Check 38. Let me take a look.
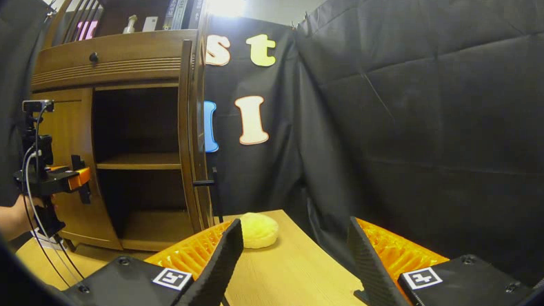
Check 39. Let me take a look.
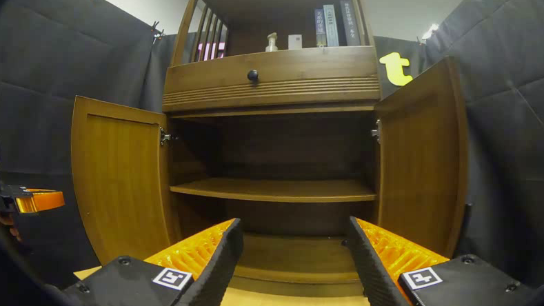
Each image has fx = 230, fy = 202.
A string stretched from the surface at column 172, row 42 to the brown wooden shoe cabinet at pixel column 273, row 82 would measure 105.3 centimeters.
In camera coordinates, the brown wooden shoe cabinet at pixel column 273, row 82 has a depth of 47.6 centimeters.
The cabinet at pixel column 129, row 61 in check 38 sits 42.9 centimeters from the camera.
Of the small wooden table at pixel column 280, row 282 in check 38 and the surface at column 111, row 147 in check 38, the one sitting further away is the surface at column 111, row 147 in check 38.
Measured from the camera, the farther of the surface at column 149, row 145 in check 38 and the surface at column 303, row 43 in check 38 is the surface at column 303, row 43 in check 38.
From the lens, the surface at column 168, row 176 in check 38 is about 87.3 centimeters away.
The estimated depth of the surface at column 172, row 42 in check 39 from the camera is 110.2 centimeters.
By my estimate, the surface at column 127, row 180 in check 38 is 81.3 centimeters from the camera.
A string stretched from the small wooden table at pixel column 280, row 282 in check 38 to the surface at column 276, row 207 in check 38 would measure 87.8 centimeters.
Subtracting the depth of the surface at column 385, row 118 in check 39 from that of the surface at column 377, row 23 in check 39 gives 92.3 centimeters.
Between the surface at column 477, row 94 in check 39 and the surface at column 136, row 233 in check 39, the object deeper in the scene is the surface at column 477, row 94 in check 39.
